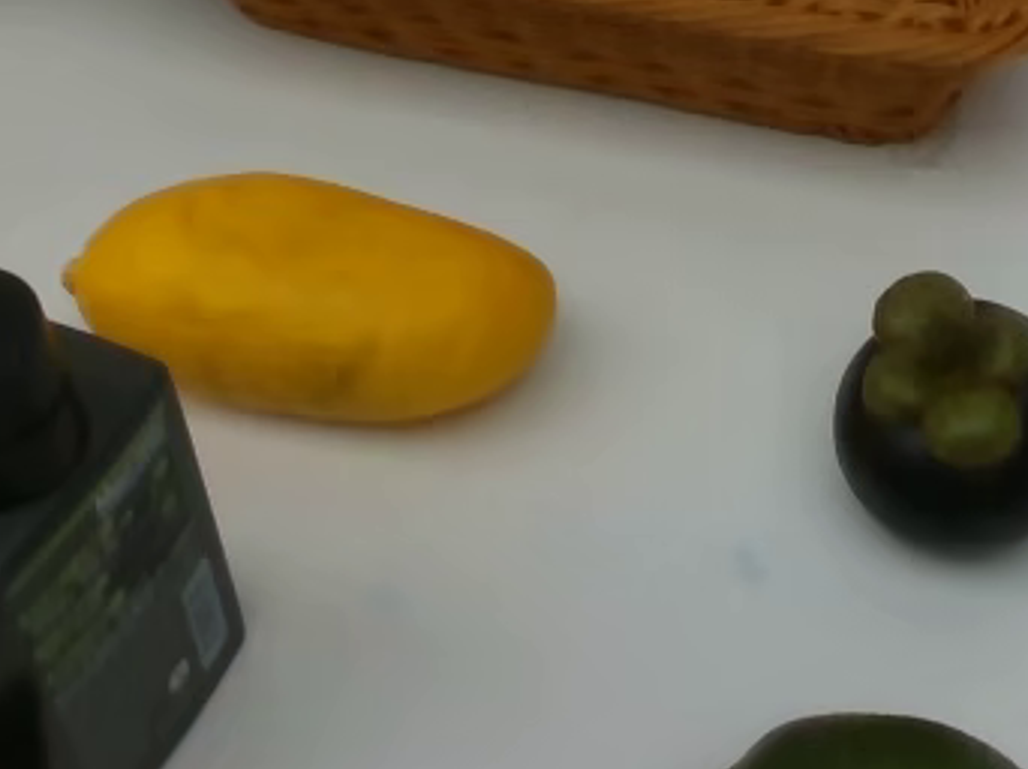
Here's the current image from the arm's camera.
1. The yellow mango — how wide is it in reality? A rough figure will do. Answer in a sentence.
It's about 6 cm across.
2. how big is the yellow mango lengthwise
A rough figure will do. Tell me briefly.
Around 12 cm, longest side.
